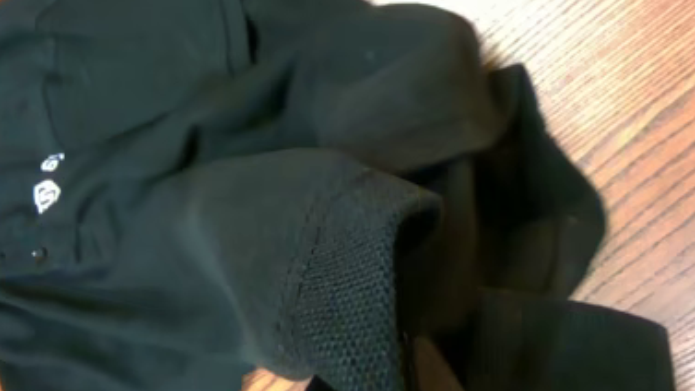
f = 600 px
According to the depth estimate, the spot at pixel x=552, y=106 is 338mm from the camera.
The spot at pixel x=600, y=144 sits 333mm from the camera.
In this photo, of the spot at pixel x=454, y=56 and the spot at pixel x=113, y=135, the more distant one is the spot at pixel x=113, y=135.
